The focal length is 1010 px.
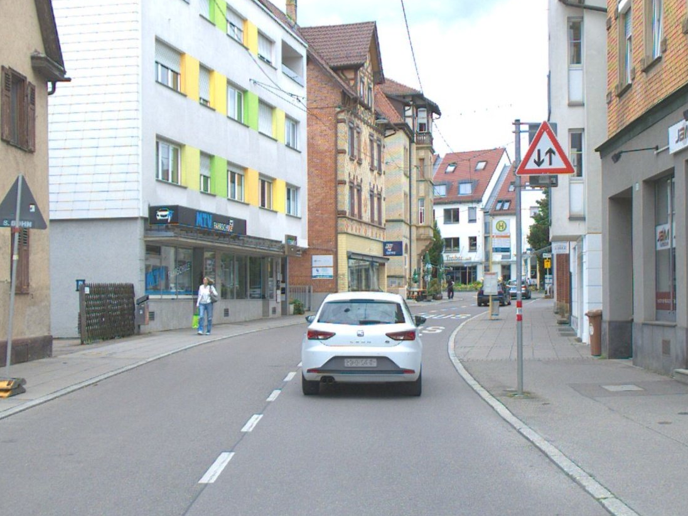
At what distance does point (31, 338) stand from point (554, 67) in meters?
14.3

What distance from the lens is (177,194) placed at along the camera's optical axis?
3417 centimetres

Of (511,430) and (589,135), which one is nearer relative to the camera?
(511,430)

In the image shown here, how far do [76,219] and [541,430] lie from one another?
23.9m

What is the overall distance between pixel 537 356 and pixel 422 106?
57.7 m

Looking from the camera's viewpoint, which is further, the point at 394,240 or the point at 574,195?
the point at 394,240

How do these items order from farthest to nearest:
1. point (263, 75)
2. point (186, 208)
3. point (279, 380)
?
point (263, 75)
point (186, 208)
point (279, 380)

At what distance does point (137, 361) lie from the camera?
68.7 ft

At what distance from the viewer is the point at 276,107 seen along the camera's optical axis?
45.0m

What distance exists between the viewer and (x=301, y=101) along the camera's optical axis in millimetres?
48807

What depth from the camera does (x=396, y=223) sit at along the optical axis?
72035 mm

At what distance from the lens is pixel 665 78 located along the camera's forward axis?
55.2ft

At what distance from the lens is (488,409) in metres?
12.9

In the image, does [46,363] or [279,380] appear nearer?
[279,380]

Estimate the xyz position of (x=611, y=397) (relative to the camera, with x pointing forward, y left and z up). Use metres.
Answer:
(13.45, -3.60, -1.78)

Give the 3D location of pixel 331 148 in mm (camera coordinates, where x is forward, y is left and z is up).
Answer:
(56737, 667, 5803)

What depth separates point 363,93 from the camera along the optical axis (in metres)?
60.5

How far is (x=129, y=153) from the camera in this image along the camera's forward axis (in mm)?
31681

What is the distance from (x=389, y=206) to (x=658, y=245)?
179 ft

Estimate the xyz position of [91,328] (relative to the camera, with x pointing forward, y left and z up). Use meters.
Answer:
(27.30, 6.75, -1.80)

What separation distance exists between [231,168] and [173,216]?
8.21 meters

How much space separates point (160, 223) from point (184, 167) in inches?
148

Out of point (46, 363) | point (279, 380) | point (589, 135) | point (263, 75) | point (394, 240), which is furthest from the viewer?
point (394, 240)
